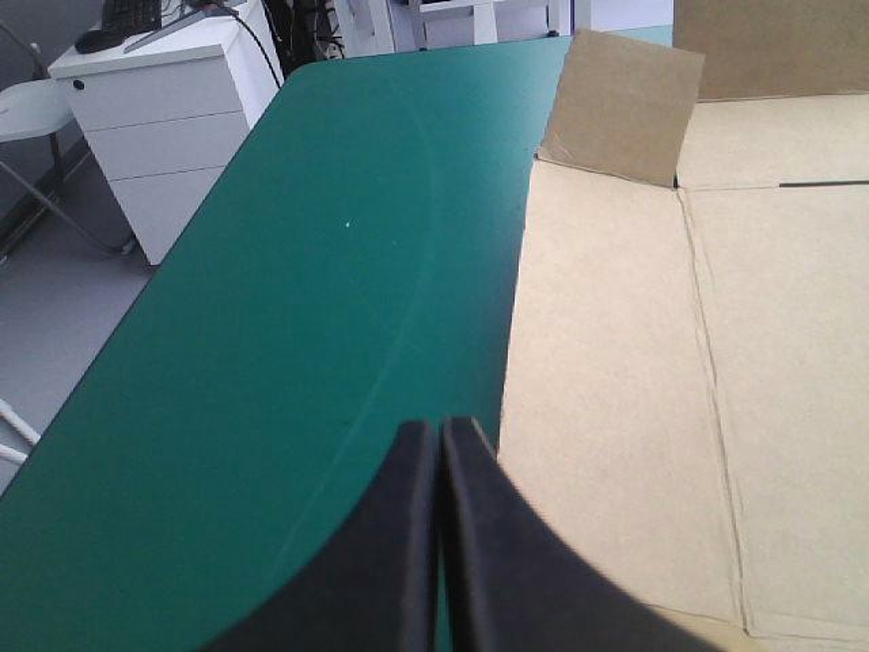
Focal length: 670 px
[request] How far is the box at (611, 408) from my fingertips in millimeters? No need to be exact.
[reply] 229 millimetres
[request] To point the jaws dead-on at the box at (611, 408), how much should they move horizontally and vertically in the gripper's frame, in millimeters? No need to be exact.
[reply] 89 millimetres to the right / 98 millimetres down
